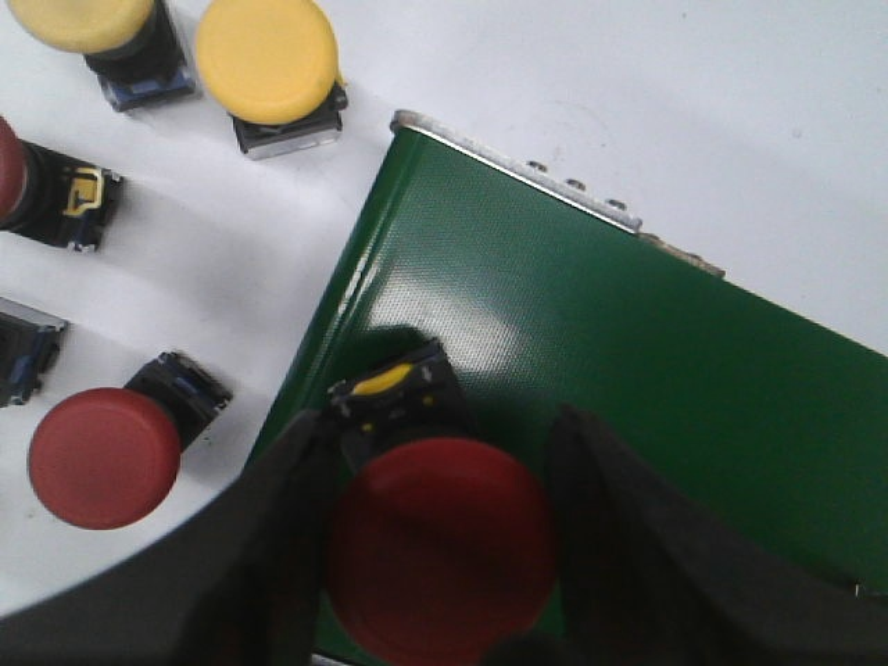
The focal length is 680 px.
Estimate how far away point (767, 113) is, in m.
0.29
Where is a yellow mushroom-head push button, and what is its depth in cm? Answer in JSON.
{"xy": [128, 40], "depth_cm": 19.3}
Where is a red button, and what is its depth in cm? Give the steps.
Position in the image: (103, 464)
Opposite edges: (104, 389), (104, 527)
Size in the image = 527 − 389 = 138 px
Actual size ≈ 3.7 cm
Depth = focal length × actual size / size in the image = 680 × 3.7 / 138 = 18.2 cm
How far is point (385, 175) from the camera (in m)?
0.20
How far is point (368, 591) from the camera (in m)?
0.11
